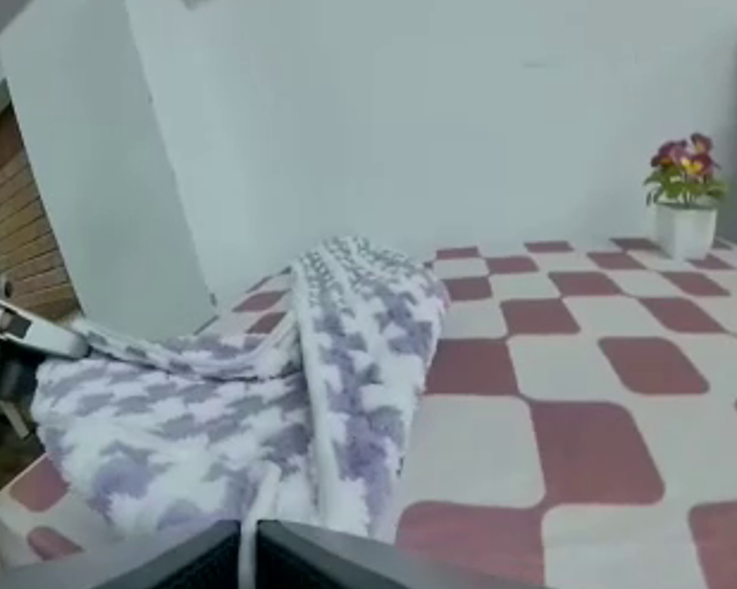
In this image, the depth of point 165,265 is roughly 593 mm.
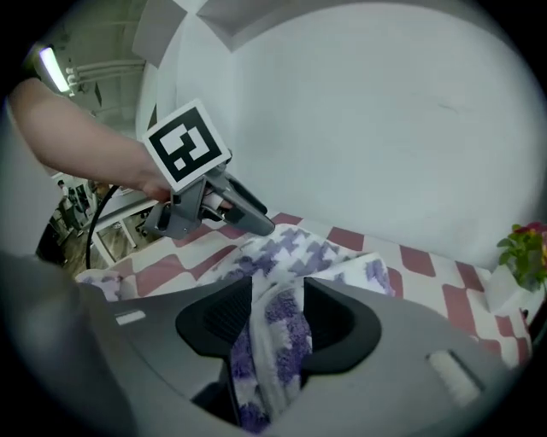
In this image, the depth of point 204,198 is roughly 140 mm.
